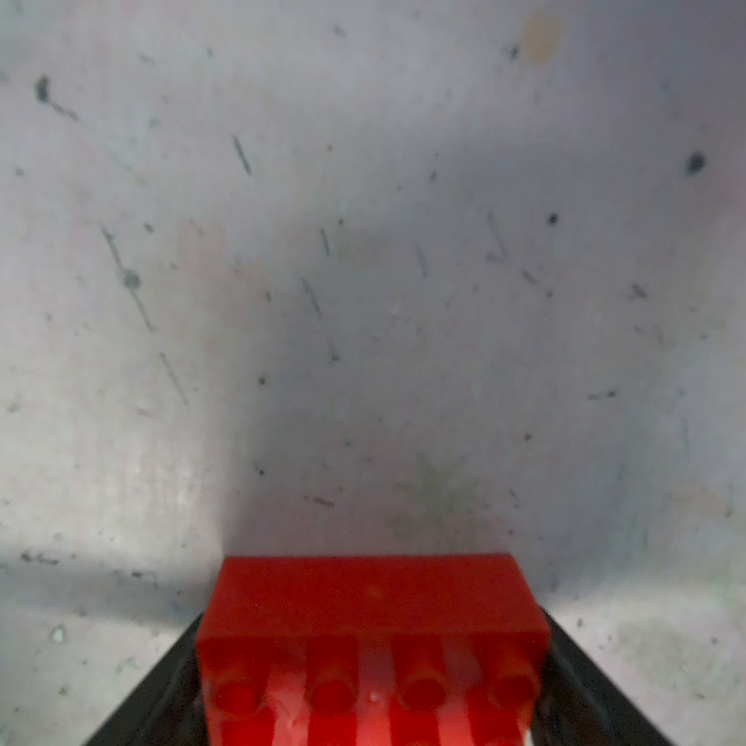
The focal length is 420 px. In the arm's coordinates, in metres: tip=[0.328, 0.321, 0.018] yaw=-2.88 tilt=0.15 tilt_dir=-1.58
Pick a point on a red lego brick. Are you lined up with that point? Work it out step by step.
Red lego brick: pixel (372, 607)
Where the gripper would land: (363, 625)
Gap right in the image ~ 0.001 m
Gap up in the image ~ 0.018 m
Image right, in the arm's axes = (cos(yaw), sin(yaw)) = (cos(-2.88), sin(-2.88)) = (-0.966, -0.259)
Image up, in the arm's axes = (-sin(yaw), cos(yaw)) = (0.259, -0.966)
Move = gap right * image right + gap up * image up = 0.001 * (-0.966, -0.259) + 0.018 * (0.259, -0.966) = (0.004, -0.018) m
New position = tip + move = (0.328, 0.321) + (0.004, -0.018) = (0.332, 0.303) m
Length of the move = sqrt(0.004**2 + (-0.018)**2) = 0.018 m
Lined up (within 0.02 m)? 0.018 < 0.02, so yes
